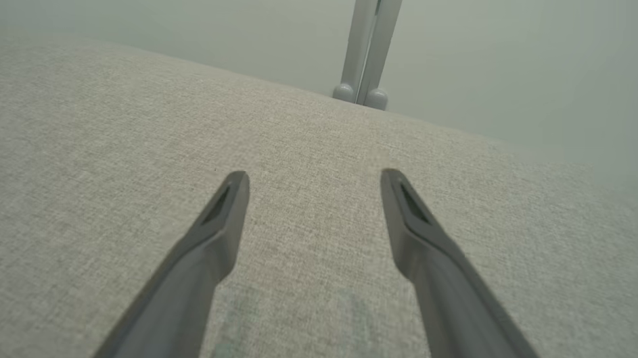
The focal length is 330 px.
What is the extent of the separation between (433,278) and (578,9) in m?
0.490

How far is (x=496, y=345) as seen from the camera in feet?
0.202

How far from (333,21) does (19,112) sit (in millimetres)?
388

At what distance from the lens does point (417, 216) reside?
93mm

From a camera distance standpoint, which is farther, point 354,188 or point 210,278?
point 354,188

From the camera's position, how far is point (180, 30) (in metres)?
0.519

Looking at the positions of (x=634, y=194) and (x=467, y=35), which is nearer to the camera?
(x=634, y=194)

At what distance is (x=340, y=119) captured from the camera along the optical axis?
0.259m

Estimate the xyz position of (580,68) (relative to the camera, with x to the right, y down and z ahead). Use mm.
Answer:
(343, -145, 435)

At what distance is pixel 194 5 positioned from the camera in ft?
1.603

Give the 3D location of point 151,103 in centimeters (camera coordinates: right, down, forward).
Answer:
(-12.3, -5.5, 23.5)

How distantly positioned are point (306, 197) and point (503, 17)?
398 mm

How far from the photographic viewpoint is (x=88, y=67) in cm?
26.5

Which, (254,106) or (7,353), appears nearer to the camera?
(7,353)

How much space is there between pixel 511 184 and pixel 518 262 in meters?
0.070

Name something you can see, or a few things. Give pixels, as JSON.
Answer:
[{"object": "grey stand", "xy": [377, 12]}]

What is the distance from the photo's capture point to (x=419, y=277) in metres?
0.084

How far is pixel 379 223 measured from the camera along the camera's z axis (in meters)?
0.179
